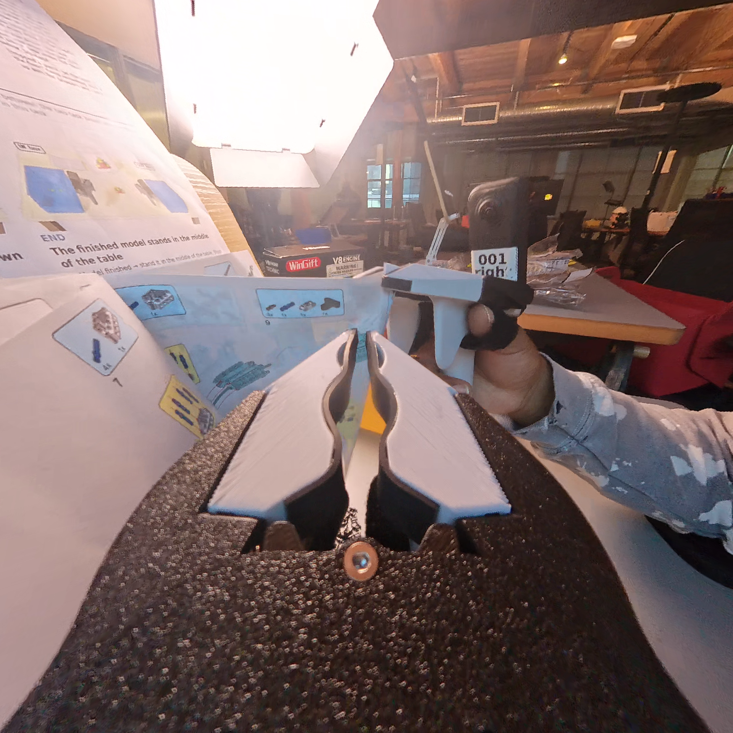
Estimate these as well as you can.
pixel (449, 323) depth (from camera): 7 in
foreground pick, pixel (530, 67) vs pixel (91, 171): pixel (91, 171)
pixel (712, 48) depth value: 158 in
